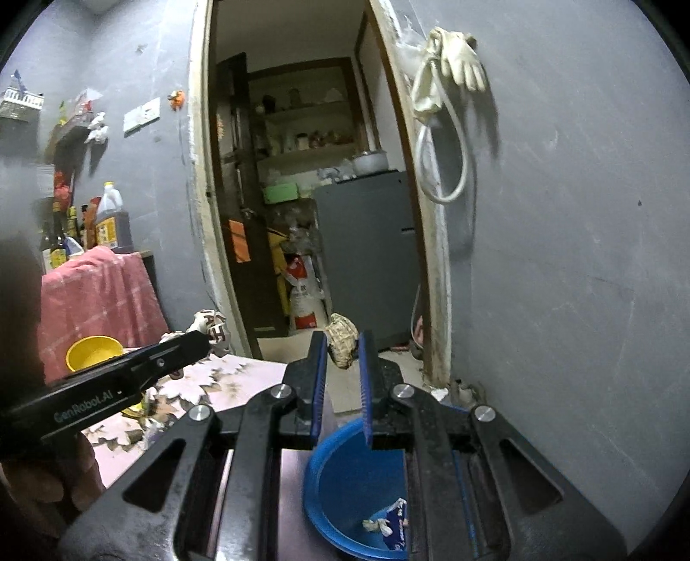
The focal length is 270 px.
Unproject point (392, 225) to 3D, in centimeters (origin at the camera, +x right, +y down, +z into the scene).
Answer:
(23.7, -22.1, 117.4)

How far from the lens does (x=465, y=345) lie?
2.921ft

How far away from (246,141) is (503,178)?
147.6cm

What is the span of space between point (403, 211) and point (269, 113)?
1.452 m

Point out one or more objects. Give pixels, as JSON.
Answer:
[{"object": "small brownish crumpled scrap", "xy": [342, 340]}]

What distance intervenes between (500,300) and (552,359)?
0.256 metres

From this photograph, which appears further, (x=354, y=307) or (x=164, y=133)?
(x=354, y=307)

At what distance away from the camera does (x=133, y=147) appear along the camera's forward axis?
2.122 feet

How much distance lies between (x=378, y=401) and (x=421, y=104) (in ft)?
2.470

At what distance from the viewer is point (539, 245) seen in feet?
1.579

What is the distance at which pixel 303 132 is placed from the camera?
1.885 metres

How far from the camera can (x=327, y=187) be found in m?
1.102

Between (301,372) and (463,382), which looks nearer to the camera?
(301,372)

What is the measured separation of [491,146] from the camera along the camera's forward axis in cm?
56.4

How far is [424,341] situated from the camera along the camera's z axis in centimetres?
102.4

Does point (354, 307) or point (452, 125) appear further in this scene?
point (354, 307)

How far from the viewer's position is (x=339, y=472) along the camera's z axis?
32.6 cm

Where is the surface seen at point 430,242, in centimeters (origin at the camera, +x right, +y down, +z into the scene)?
(29.9, -10.5, 83.7)
